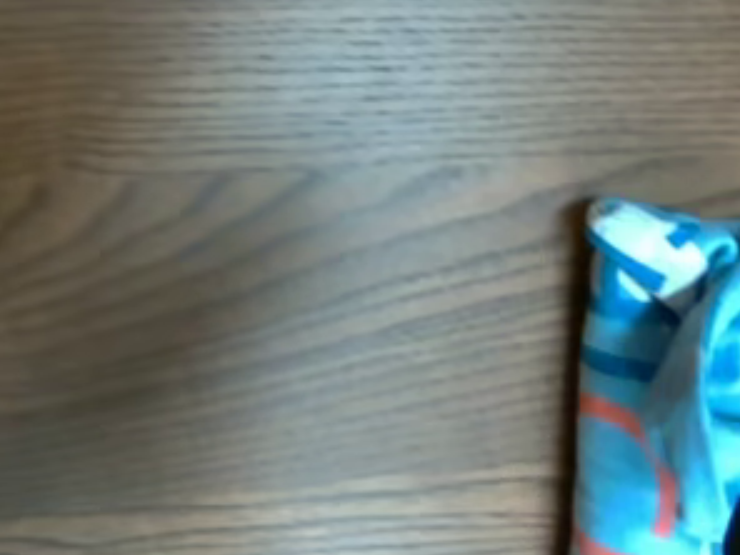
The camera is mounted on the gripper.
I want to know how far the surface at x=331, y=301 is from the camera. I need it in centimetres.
29.9 cm.
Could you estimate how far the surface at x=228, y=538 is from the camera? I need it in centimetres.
31.1 cm.
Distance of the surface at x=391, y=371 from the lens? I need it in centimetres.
30.9 cm.
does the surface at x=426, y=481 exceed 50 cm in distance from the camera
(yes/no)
No.
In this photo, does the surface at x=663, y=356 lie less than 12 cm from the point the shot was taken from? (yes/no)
No.
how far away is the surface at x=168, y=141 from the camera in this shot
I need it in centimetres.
27.7 cm.
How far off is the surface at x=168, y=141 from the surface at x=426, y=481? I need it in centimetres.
16.2 cm.
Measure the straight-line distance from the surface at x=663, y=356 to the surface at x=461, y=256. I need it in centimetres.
7.8 cm.
